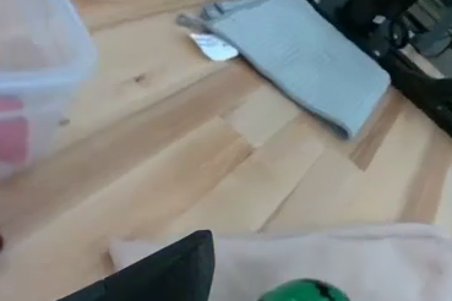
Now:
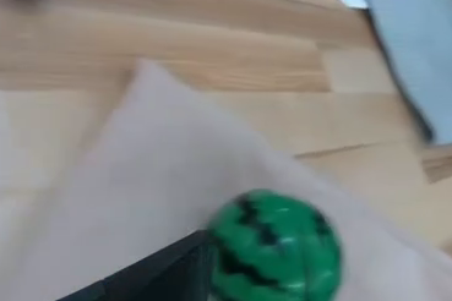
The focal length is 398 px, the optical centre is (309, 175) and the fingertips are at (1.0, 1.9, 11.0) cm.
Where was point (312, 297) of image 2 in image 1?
out of view
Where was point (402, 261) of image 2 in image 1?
[382, 253]
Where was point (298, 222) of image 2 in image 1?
out of view
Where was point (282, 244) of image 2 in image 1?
out of view
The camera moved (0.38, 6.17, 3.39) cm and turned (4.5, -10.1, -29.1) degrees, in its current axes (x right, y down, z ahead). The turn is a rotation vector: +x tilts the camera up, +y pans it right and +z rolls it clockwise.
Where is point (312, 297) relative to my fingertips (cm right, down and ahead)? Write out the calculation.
In image 1: out of view, so can't triangulate
Depth: about 15.1 cm
Right of the camera = (x - centre x) * depth / focal length = (312 - 309) * 15.1 / 398 = 0.1 cm
Down from the camera = (y - centre y) * depth / focal length = (297 - 175) * 15.1 / 398 = 4.6 cm
Offset = (right, down, depth) - fingertips = (0.1, 4.6, 15.1) - (1.0, 1.9, 11.0) = (-0.9, 2.7, 4.1) cm
If I closed now, would that point be between the fingertips? no
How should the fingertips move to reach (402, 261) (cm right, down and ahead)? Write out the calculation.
In image 1: (382, 253)
Lens distortion: small
Without the rotation = (382, 253) rotated by (-4.5, 10.1, 29.1) degrees = (398, 334)
Parallax in y = 334 - 261 = 73 px
Pixels from centre = 334 - 175 = 159 px
Depth = (focal length * move down - pixels from centre * move ahead) / parallax = (398 * 6.17 - 159 * 3.39) / 73 = (2455.66 - 539.01) / 73 = 1916.65 / 73 = 26.3 cm
Right of the camera = (x - centre x) * depth / focal length = (402 - 309) * 26.3 / 398 = 6.1 cm
Down from the camera = (y - centre y) * depth / focal length = (261 - 175) * 26.3 / 398 = 5.7 cm
Offset = (right, down, depth) - fingertips = (6.1, 5.7, 26.3) - (1.0, 1.9, 11.0) = (5.1, 3.8, 15.3) cm
If I closed now, would that point be between the fingertips? no
